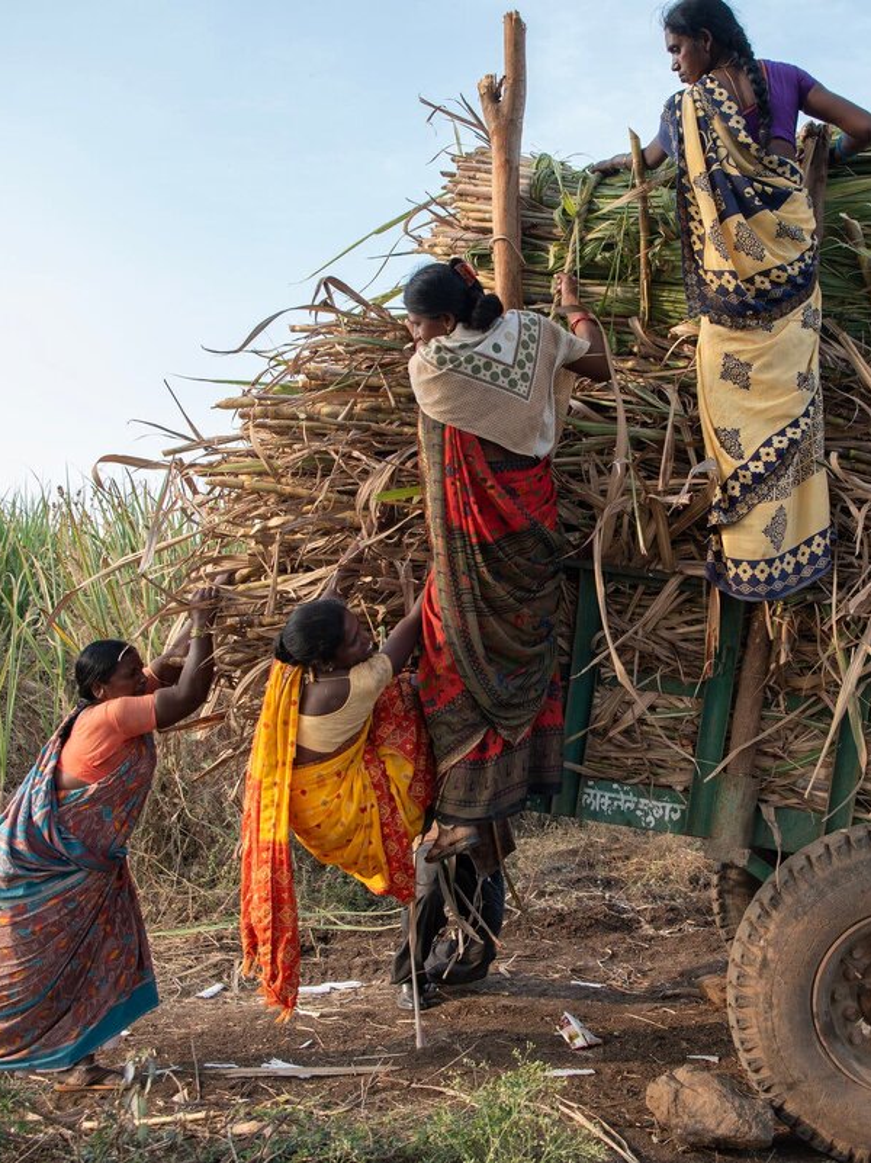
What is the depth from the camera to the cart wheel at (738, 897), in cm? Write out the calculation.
Opposite edges: (755, 875), (722, 938)
True size across the line of sight ≈ 26.9 cm
Size in pixels = √((755 − 722)² + (938 − 875)²) = 71 px
Focal length ≈ 1190 px
Distance from the camera = focal length × true size / size in pixels = 1190 × 26.9 / 71 = 450.9 cm
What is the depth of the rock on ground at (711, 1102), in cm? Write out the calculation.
Opposite edges: (645, 1090), (776, 1133)
True size across the line of sight ≈ 35.7 cm
Size in pixels = √((776 − 645)² + (1133 − 1090)²) = 138 px
Distance from the camera = focal length × true size / size in pixels = 1190 × 35.7 / 138 = 307.8 cm
